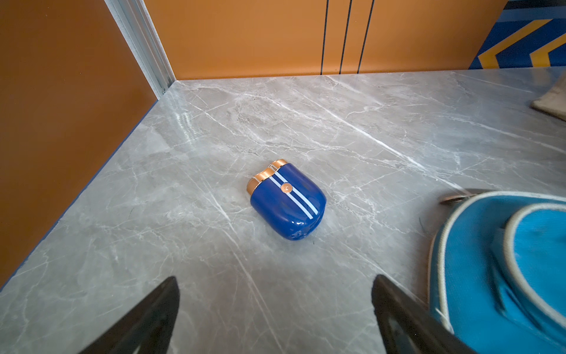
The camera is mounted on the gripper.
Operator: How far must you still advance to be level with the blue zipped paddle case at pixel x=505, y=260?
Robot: about 1.9 cm
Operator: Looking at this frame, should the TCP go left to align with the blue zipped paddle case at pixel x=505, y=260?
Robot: no
